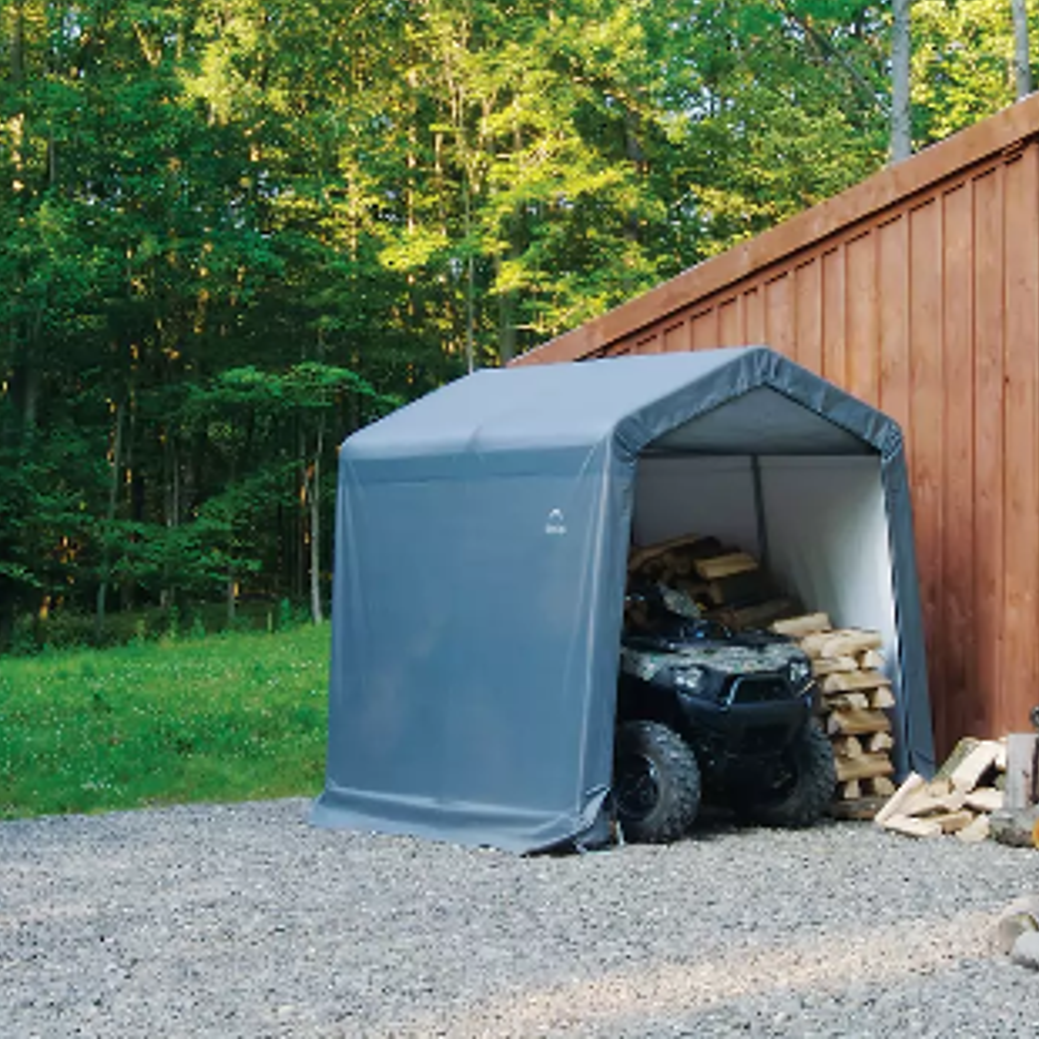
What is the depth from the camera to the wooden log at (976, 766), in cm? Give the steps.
Opposite edges: (997, 741), (954, 791)
Actual size across the line of sight ≈ 34.7 cm
Size in the image = √((997 - 954)² + (791 - 741)²) = 66 px
Focal length ≈ 1700 px
Depth = focal length × actual size / size in the image = 1700 × 34.7 / 66 = 893.8 cm
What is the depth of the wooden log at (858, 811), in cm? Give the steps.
Opposite edges: (830, 809), (881, 808)
Actual size across the line of sight ≈ 27.5 cm
Size in the image = √((881 - 830)² + (809 - 808)²) = 51 px
Depth = focal length × actual size / size in the image = 1700 × 27.5 / 51 = 916.7 cm
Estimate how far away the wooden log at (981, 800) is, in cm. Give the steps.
Opposite edges: (962, 801), (1003, 801)
Actual size across the line of sight ≈ 20.9 cm
Size in the image = 1003 - 962 = 41 px
Depth = focal length × actual size / size in the image = 1700 × 20.9 / 41 = 866.6 cm
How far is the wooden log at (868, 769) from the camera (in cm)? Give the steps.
Opposite edges: (835, 769), (892, 763)
Actual size across the line of sight ≈ 30.6 cm
Size in the image = √((892 - 835)² + (769 - 763)²) = 57 px
Depth = focal length × actual size / size in the image = 1700 × 30.6 / 57 = 912.6 cm
